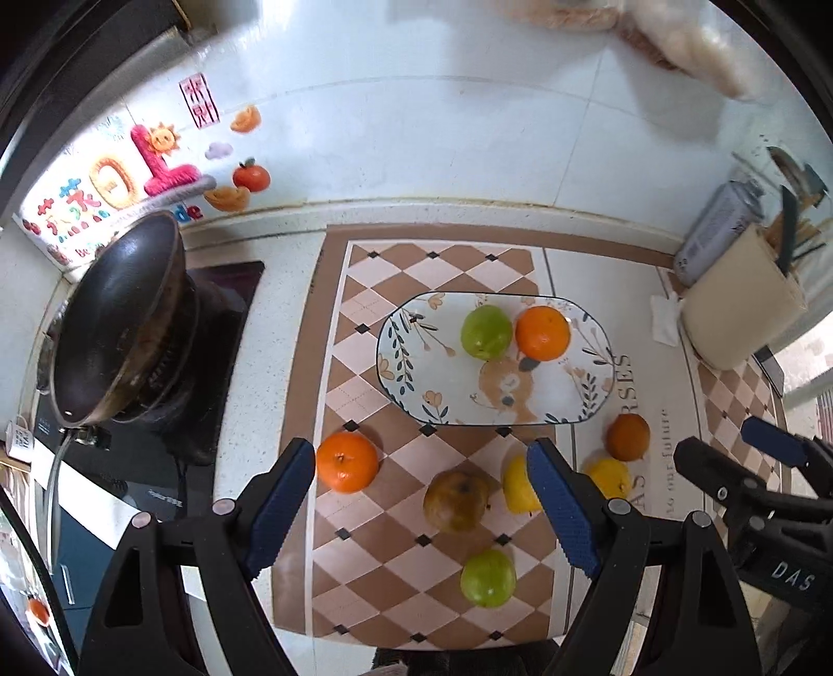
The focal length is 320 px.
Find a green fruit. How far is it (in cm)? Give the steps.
Pixel: (485, 331)
Edge pixels: (476, 358), (498, 306)
Apparent span = sqrt((498 - 476)^2 + (358 - 306)^2) = 56 px
Physical span: about 6.0 cm
Distance from the camera = focal length * physical span / apparent span = 320 * 6.0 / 56 = 34.3 cm
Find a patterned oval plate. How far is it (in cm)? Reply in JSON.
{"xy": [416, 375], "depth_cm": 35.3}
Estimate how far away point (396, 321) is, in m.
0.363
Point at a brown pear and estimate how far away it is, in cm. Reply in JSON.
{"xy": [455, 500], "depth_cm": 25.0}
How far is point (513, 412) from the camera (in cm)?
32.6
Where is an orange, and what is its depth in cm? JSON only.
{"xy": [543, 333], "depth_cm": 32.0}
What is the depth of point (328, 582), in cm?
26.6
